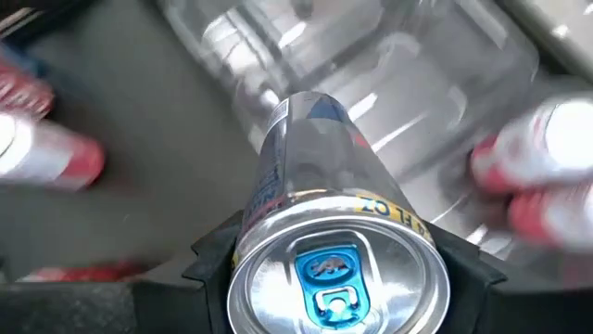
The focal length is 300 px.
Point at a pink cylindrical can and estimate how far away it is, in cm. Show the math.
Pixel: (538, 153)
Opposite edges: (528, 113), (539, 185)
Size in the image = √((539 − 528)² + (185 − 113)²) = 73 px
True size ≈ 6.8 cm
Distance = focal length × true size ÷ size in the image = 300 × 6.8 ÷ 73 = 27.9 cm
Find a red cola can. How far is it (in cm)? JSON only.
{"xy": [28, 96], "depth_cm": 38.8}
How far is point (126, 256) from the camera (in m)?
0.380
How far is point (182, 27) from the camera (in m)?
0.441
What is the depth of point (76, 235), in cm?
39.0
